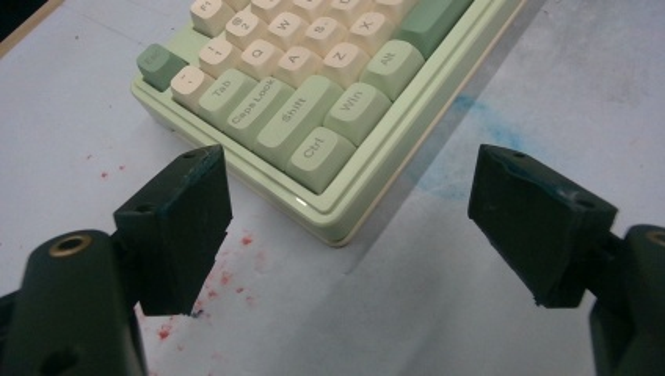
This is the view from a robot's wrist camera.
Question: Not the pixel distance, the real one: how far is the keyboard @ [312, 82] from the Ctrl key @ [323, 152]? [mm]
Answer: 34 mm

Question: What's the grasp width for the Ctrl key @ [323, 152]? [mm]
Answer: 17 mm

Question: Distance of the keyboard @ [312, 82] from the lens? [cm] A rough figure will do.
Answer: 14 cm

